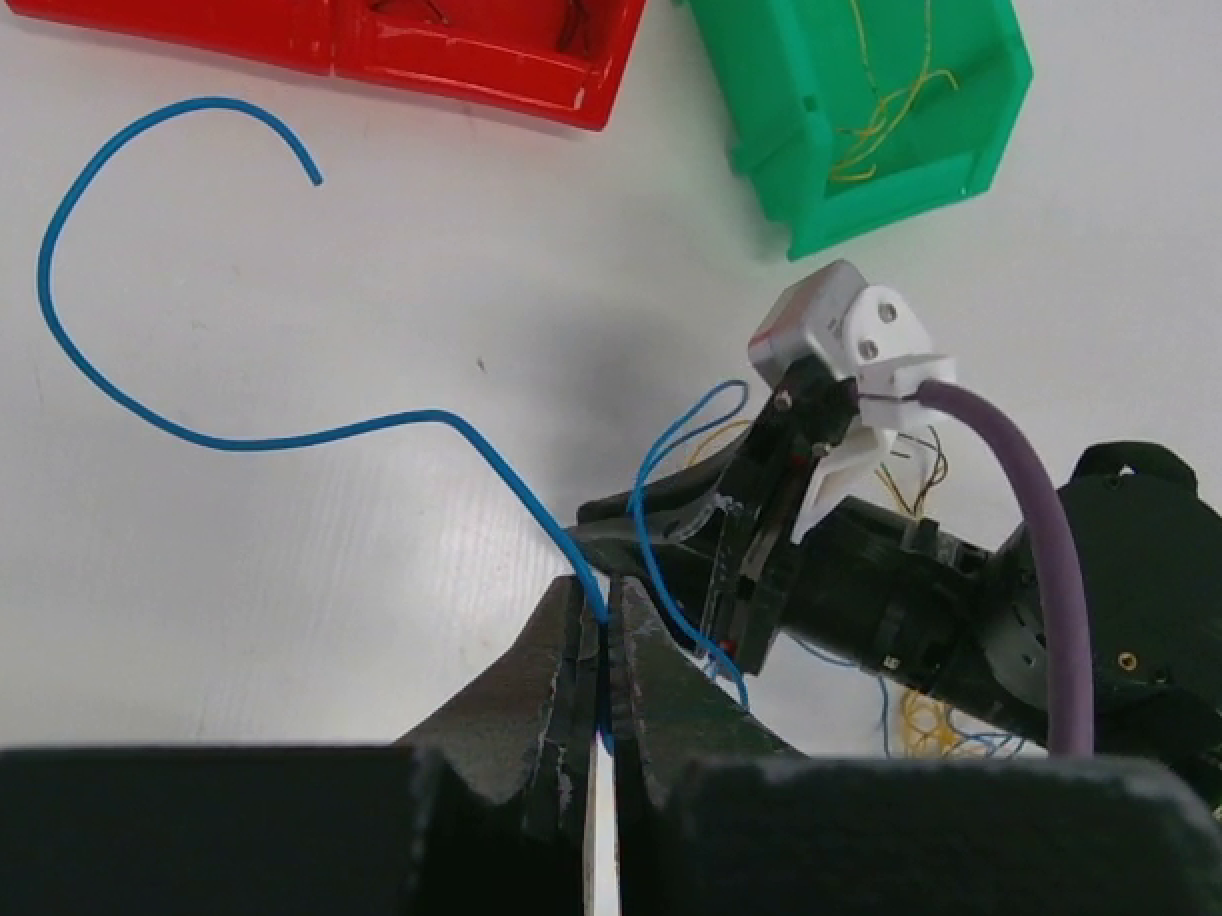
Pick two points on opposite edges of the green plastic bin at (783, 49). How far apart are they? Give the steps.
Physical size ≈ 13.3 cm
Opposite edges: (736, 131), (1026, 53)
Size in the image = √((1026 − 736)² + (131 − 53)²) = 300 px
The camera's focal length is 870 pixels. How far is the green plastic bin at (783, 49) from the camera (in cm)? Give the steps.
Depth = focal length × physical size / size in the image = 870 × 13.3 / 300 = 38.6 cm
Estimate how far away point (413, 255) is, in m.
0.394
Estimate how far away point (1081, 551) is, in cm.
21.4
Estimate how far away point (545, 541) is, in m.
0.410
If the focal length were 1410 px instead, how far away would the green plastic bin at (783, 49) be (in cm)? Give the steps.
Depth = focal length × physical size / size in the image = 1410 × 13.3 / 300 = 62.5 cm
